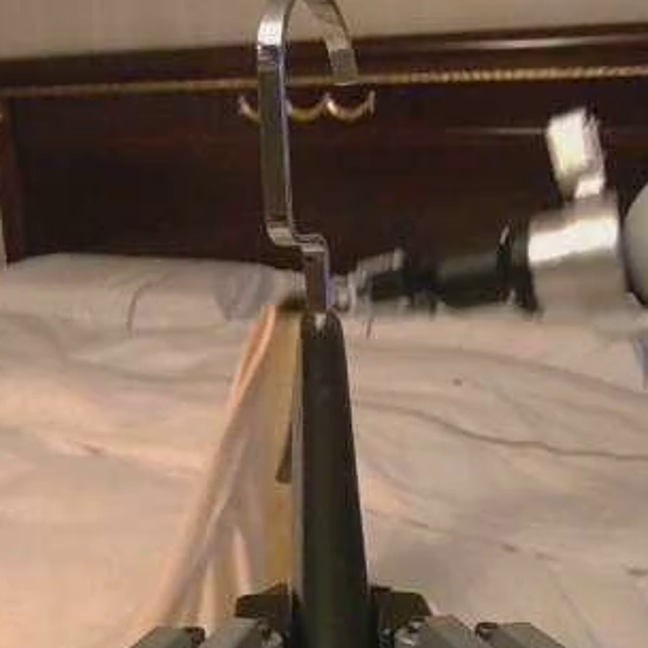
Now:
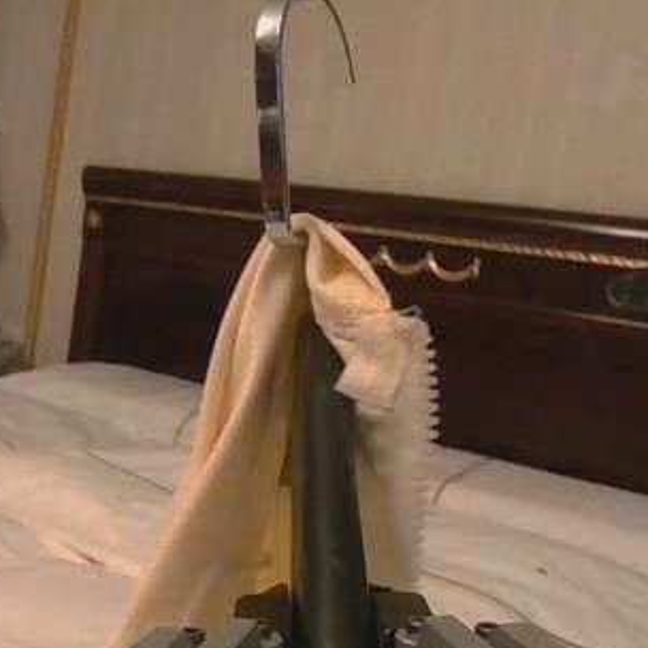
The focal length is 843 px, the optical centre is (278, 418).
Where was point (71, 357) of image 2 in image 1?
[9, 256]
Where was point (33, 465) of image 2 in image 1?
[19, 380]
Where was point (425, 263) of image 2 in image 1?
[323, 105]
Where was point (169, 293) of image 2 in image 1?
[88, 175]
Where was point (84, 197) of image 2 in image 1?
out of view
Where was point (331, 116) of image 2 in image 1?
out of view
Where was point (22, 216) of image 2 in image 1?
out of view
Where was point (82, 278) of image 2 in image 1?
out of view
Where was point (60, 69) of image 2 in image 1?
out of view
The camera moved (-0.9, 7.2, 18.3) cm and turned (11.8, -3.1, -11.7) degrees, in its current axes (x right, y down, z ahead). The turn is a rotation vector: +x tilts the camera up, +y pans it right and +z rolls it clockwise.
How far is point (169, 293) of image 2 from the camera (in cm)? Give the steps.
In image 1: (88, 175)
Lens distortion: small
Corrected for the turn = (88, 175) rotated by (-11.8, 3.1, 11.7) degrees = (175, 328)
Parallax in y = 328 - 293 = 35 px
Pixels from centre = 328 - 418 = -90 px
Depth = (focal length × move down - pixels from centre × move ahead) / parallax = (843 × 7.2 - (-90) × 18.3) / 35 = (6069.6 - (-1647)) / 35 = 7716.6 / 35 = 220.5 cm
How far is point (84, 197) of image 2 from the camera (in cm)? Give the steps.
In image 1: out of view, so can't triangulate
Estimated depth ≈ 244.8 cm
